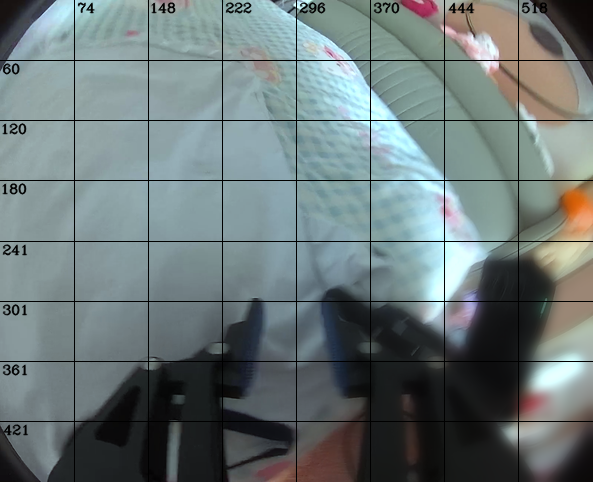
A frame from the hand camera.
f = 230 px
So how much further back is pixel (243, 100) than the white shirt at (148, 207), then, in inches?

approx. 4.7in

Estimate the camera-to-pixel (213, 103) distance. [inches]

approx. 8.5in

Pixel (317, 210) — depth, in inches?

approx. 9.9in

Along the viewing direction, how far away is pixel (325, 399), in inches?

approx. 6.2in

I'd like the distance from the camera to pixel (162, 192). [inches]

approx. 5.4in

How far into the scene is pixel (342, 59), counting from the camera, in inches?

approx. 20.2in

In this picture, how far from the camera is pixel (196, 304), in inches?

approx. 4.8in

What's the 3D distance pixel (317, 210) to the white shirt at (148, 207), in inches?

approx. 7.0in

